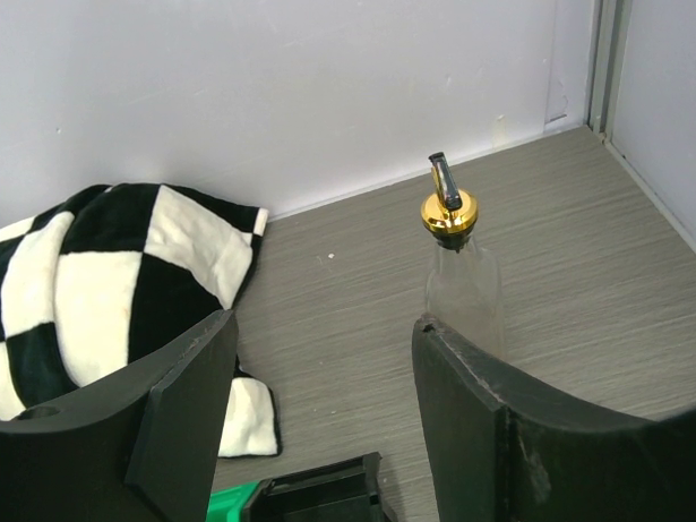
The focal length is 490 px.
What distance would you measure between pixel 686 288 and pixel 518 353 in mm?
184

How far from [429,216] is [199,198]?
0.47 m

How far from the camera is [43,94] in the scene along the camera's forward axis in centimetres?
59.8

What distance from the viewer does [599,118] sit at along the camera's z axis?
0.70m

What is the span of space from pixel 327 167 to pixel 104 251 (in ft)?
1.10

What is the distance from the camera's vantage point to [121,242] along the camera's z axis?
54.8cm

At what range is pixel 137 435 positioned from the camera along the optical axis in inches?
2.92

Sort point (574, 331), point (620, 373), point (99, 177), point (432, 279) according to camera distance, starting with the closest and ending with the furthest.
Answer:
1. point (432, 279)
2. point (620, 373)
3. point (574, 331)
4. point (99, 177)

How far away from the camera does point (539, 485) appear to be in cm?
6.1

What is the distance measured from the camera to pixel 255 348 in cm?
60.9

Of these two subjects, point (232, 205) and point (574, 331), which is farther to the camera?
point (232, 205)

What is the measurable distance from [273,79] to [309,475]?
468 millimetres

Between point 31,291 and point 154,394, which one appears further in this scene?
point 31,291

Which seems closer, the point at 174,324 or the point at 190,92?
the point at 174,324

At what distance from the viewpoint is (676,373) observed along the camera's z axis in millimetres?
462

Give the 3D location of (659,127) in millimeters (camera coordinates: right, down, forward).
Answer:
(372, -160, 596)

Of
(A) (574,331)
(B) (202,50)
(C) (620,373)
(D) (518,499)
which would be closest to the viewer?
(D) (518,499)

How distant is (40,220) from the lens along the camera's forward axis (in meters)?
0.59

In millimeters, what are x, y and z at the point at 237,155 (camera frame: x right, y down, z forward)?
(-159, -150, 695)

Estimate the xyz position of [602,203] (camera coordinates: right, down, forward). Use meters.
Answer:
(0.311, -0.071, 0.609)

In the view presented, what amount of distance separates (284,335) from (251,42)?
0.36m

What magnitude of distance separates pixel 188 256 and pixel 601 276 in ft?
1.56

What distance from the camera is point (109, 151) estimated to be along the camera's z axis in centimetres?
66.5
